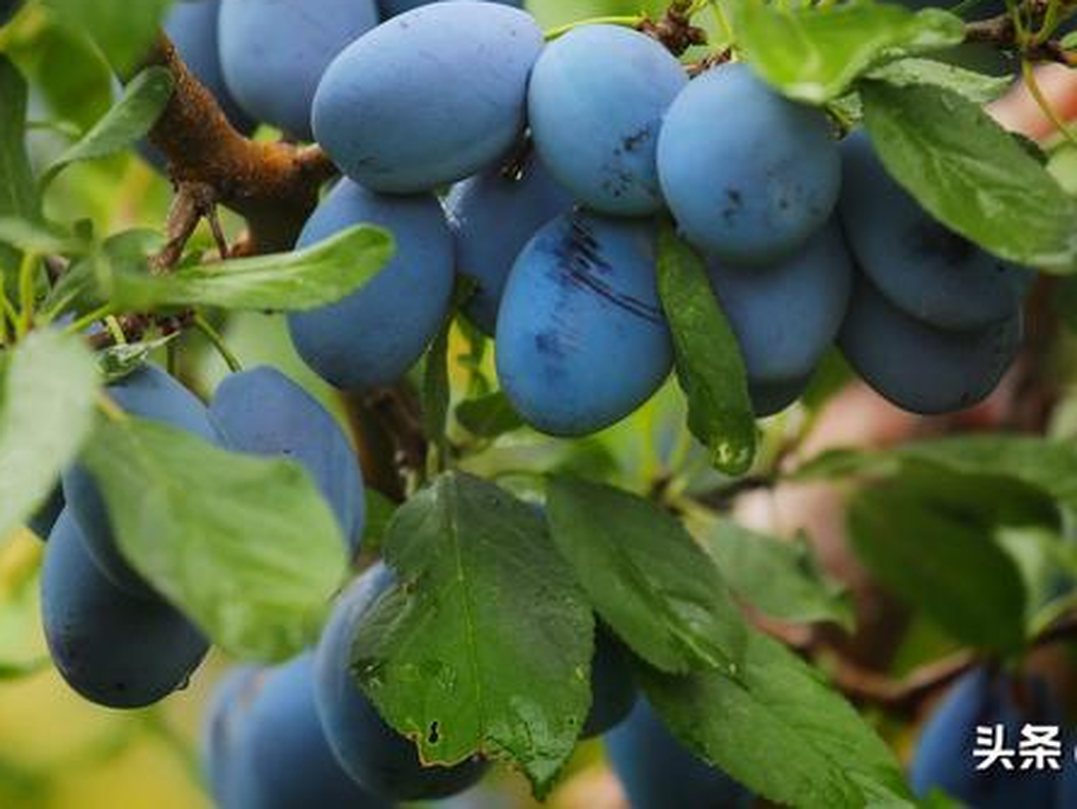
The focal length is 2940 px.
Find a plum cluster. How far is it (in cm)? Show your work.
Location: (603, 219)
Edge pixels: (320, 139), (1017, 313)
Size in pixels = √((1017 - 320)² + (313 - 139)²) = 718 px
True size ≈ 14.8 cm
Depth = focal length · true size / size in pixels = 2940 · 14.8 / 718 = 60.6 cm
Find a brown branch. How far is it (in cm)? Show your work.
Location: (235, 161)
Edge pixels: (148, 61), (301, 224)
Size in pixels = √((301 - 148)² + (224 - 61)²) = 224 px
True size ≈ 5.0 cm
Depth = focal length · true size / size in pixels = 2940 · 5.0 / 224 = 65.6 cm
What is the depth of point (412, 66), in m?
0.600
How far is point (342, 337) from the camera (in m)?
0.618
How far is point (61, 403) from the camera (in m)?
0.502
